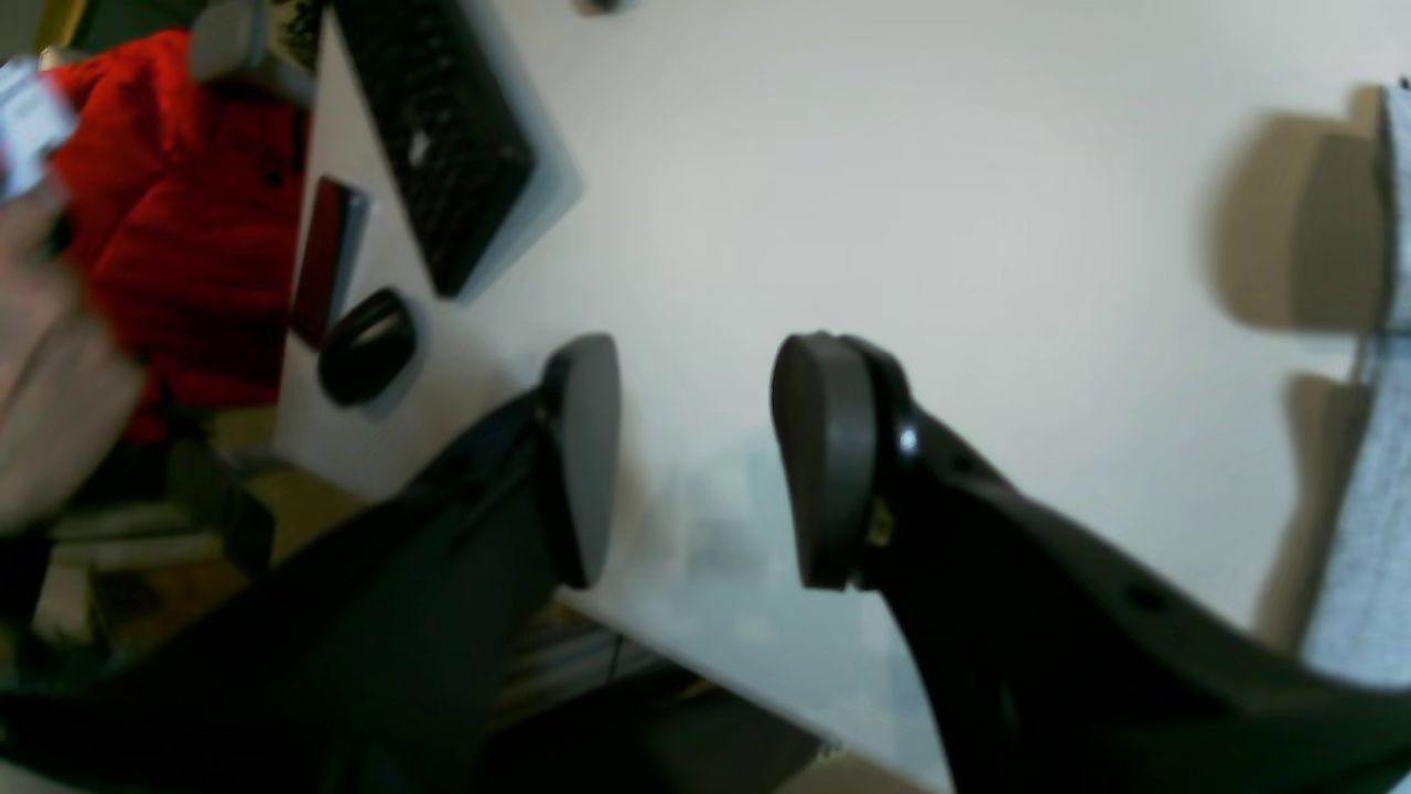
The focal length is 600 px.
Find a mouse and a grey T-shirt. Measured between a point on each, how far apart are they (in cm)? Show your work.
Mouse: at (365, 345), depth ≈ 41.9 cm
Grey T-shirt: at (1366, 497), depth ≈ 16.4 cm
Gap in the image plane ≈ 43.4 cm
Depth gap = 41.9 − 16.4 = 25.5 cm
Total distance = √(gap in the image plane² + depth gap²) = √(43.4² + 25.5²) = 50.3 cm
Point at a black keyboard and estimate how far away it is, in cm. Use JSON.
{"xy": [434, 133], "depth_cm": 37.9}
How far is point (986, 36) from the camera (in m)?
0.227
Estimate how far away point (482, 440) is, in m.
0.088
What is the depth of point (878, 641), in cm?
23.9
